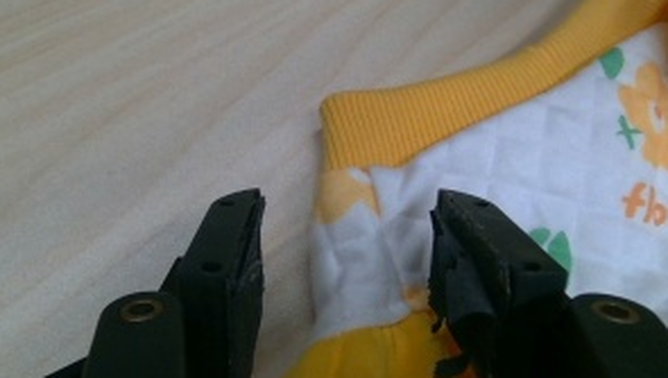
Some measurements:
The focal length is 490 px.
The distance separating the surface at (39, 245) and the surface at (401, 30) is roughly 0.12 m.
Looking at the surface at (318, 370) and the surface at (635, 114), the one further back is the surface at (635, 114).
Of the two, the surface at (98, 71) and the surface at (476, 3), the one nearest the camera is the surface at (98, 71).
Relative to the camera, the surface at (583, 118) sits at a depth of 0.11 m.
